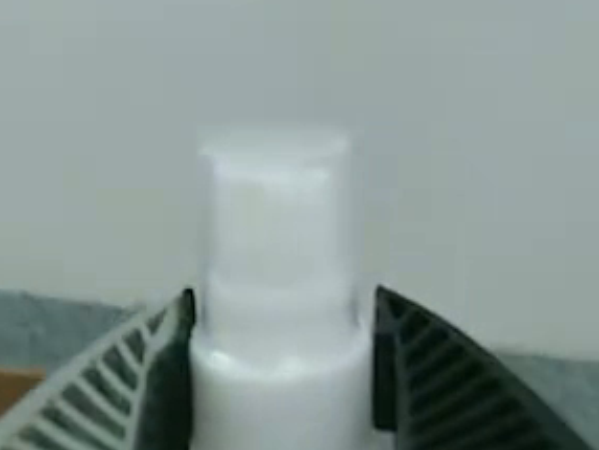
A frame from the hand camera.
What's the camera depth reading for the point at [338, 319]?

4.7 inches

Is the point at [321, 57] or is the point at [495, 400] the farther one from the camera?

The point at [321, 57]

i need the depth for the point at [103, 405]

4.0 inches

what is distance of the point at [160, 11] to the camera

23.0 inches

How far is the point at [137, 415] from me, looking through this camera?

4.0 inches

